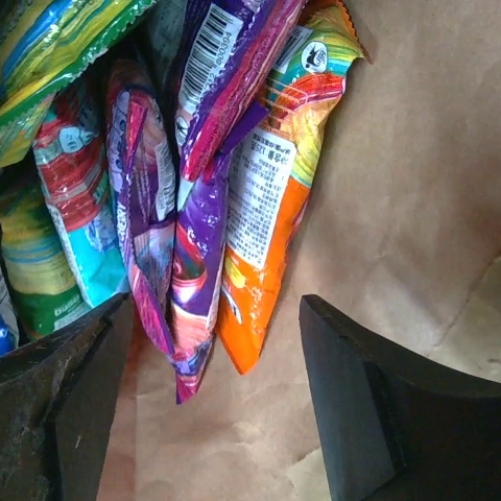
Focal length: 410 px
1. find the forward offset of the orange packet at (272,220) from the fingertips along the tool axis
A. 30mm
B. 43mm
B. 43mm
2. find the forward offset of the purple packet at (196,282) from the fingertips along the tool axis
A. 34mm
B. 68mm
A. 34mm
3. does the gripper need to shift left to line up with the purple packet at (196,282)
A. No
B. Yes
B. Yes
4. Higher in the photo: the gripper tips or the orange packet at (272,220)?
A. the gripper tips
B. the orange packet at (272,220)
B. the orange packet at (272,220)
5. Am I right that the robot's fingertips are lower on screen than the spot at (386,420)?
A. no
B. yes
A. no
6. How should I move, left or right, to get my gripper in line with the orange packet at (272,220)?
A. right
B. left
A. right
